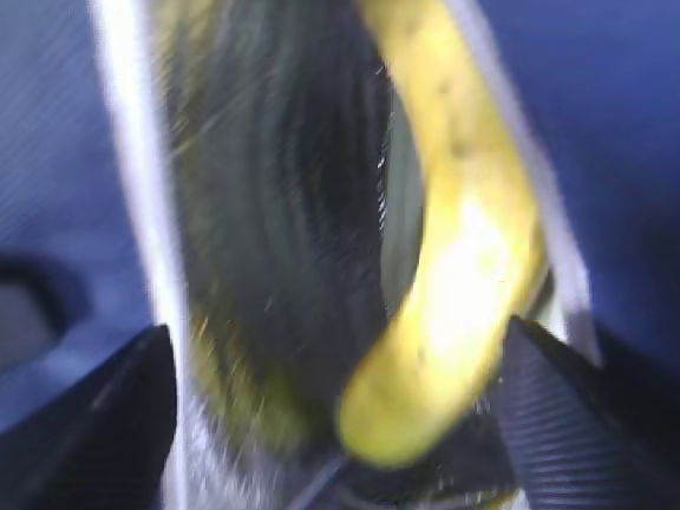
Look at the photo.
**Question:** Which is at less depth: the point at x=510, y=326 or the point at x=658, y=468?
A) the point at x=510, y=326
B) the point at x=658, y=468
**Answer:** B

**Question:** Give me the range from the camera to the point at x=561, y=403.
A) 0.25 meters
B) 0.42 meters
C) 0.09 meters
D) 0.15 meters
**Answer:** C

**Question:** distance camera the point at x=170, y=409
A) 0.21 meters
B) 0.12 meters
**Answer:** B

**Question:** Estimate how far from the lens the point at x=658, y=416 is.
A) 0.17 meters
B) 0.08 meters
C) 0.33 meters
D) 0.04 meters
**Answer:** B

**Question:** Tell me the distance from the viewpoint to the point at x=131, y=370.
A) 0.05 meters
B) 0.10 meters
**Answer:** B

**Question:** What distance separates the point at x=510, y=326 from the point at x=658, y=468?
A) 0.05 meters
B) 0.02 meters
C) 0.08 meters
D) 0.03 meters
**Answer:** A

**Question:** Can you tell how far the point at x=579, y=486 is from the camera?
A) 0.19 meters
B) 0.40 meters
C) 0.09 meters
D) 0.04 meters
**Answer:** C

